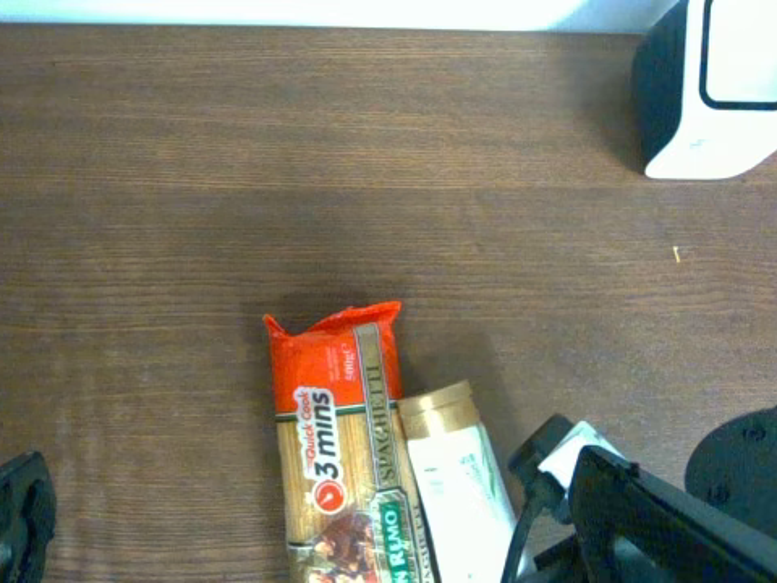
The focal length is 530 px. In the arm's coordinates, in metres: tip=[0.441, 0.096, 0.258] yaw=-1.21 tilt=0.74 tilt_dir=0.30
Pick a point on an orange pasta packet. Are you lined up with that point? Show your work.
Orange pasta packet: at (355, 531)
Going straight down, the gripper lands at: (291, 453)
Gap right in the picture ≈ 0.039 m
Gap up in the picture ≈ -0.045 m
Picture right, in the arm's axes = (cos(yaw), sin(yaw)) = (cos(-1.21), sin(-1.21)) = (0.353, -0.936)
Picture up, in the arm's axes = (-sin(yaw), cos(yaw)) = (0.936, 0.353)
Move = gap right × picture right + gap up × picture up = 0.039 × (0.353, -0.936) + (-0.045) × (0.936, 0.353) = (-0.028, -0.052) m
Goal = tip + move = (0.441, 0.096) + (-0.028, -0.052) = (0.413, 0.044) m
Distance to move = √((-0.028)² + (-0.052)²) = 0.059 m
Lined up (within 0.02 m)? 0.059 ≥ 0.02, so no
